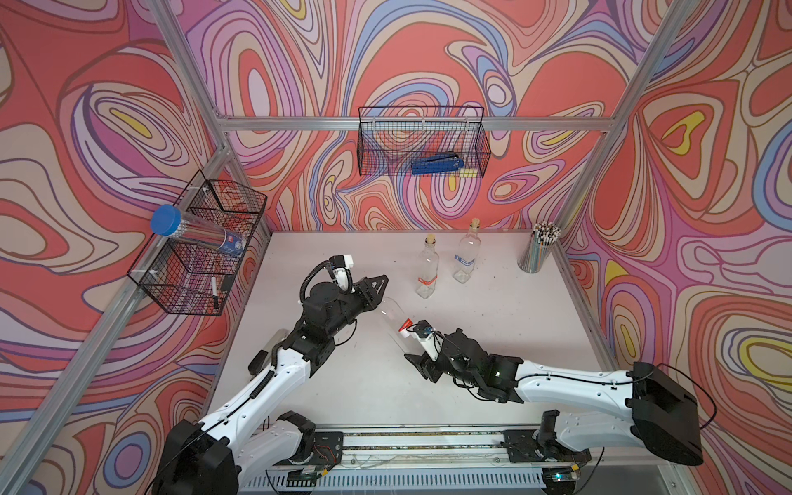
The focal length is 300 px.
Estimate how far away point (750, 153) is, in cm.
57.3
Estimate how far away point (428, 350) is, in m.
0.68
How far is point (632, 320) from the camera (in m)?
0.87
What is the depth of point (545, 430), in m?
0.66
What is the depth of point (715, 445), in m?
0.65
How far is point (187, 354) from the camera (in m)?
0.81
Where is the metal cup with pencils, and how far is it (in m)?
(531, 260), 1.057 m
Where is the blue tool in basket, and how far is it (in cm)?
(438, 163), 92.2 cm
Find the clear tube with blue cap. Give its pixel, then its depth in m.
(167, 220), 0.638 m
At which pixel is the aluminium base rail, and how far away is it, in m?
(387, 447), 0.764 m
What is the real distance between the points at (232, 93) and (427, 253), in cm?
71.5
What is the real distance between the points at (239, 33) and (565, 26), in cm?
81.0
